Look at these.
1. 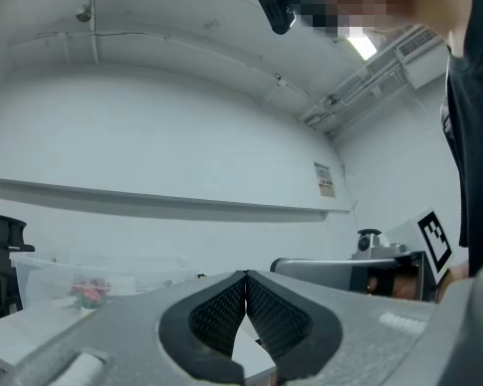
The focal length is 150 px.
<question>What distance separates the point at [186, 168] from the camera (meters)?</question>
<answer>1.24 metres, roughly.</answer>
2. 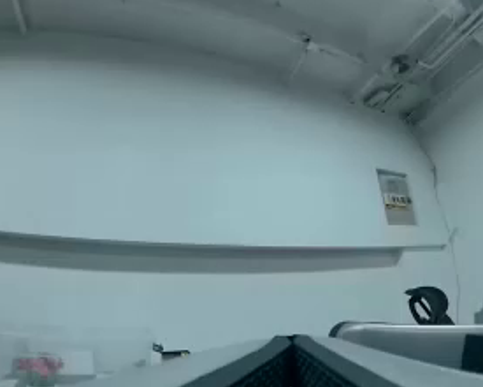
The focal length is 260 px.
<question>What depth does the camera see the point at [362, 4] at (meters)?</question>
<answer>1.79 metres.</answer>
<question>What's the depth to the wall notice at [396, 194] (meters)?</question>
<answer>Roughly 2.13 metres from the viewpoint.</answer>
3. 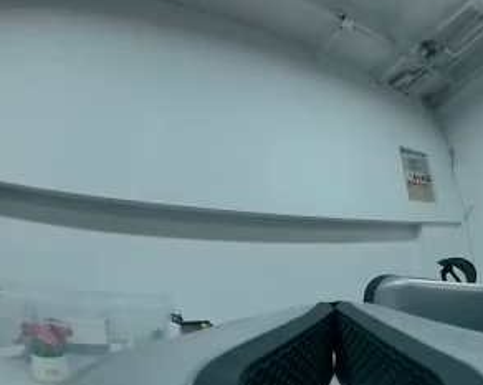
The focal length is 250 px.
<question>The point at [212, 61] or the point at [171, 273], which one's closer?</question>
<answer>The point at [171, 273], it seems.</answer>
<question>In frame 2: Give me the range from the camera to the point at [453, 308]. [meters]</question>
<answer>Roughly 1.92 metres.</answer>
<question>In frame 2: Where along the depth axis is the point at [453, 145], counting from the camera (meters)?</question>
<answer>Looks like 2.13 metres.</answer>
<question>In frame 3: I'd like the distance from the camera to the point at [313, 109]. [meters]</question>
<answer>The depth is 1.82 metres.</answer>
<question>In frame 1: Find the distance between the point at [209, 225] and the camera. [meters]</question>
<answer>That's 1.33 metres.</answer>
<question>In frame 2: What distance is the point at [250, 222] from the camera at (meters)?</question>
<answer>Depth: 1.69 metres.</answer>
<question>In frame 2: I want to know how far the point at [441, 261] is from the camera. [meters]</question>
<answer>It's about 2.17 metres away.</answer>
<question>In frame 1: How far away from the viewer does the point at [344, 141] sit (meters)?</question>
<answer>Its depth is about 2.37 metres.</answer>
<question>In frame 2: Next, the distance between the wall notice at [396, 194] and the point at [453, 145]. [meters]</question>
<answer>It's about 0.89 metres.</answer>
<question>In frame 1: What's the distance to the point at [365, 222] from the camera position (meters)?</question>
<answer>1.94 metres or so.</answer>
